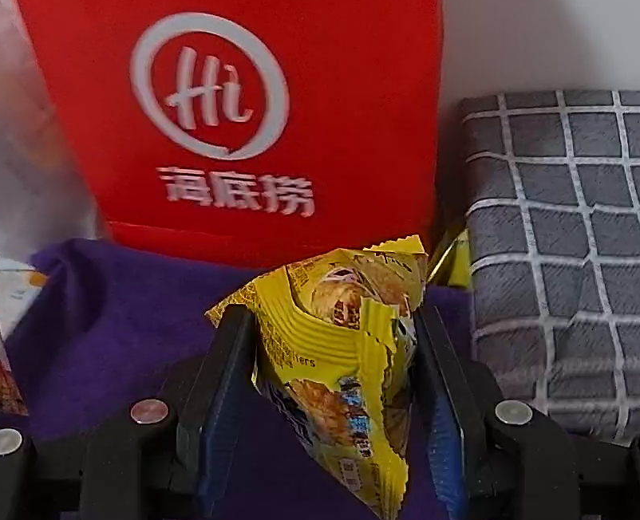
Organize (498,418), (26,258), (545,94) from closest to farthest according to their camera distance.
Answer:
(498,418)
(545,94)
(26,258)

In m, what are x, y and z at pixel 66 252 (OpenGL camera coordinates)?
(-0.183, 0.001, -0.324)

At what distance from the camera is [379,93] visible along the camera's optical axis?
8.42 inches

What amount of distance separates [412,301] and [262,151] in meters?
0.163

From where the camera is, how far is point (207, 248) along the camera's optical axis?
31.9 cm

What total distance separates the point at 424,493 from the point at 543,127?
0.240 metres

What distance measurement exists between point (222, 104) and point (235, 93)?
0.40 inches

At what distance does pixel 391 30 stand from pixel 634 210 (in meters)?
0.198

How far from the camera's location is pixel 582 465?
6.6cm

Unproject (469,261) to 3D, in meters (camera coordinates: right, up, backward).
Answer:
(0.090, -0.002, -0.287)

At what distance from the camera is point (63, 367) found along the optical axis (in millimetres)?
298

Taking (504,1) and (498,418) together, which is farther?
(504,1)

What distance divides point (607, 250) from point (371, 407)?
228 millimetres

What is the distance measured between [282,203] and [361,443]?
0.197 meters

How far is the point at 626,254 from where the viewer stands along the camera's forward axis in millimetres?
248

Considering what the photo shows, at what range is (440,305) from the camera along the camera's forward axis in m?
0.278

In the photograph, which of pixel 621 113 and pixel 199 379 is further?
pixel 621 113

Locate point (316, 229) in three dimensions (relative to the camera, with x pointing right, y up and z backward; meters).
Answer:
(-0.002, 0.018, -0.284)

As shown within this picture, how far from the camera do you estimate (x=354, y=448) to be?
94 mm

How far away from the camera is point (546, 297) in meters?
0.236

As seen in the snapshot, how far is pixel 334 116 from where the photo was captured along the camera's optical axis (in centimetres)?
22.6

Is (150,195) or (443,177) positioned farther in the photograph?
(443,177)

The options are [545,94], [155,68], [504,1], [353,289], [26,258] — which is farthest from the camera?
[26,258]
